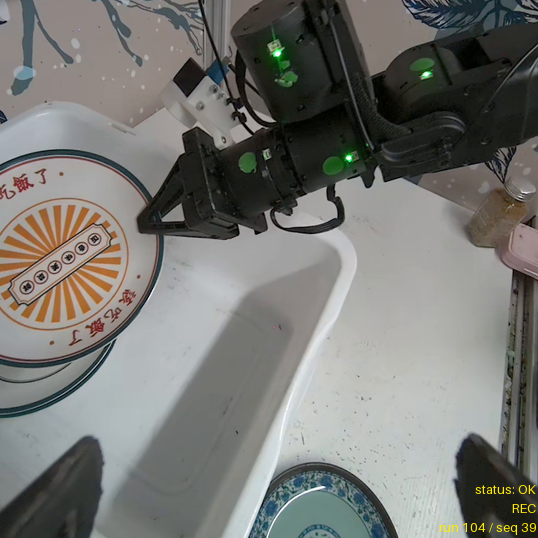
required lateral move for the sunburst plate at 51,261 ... left
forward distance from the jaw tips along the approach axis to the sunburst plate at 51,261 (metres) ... 0.212
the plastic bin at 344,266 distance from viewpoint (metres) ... 0.370
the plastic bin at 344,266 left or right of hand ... right
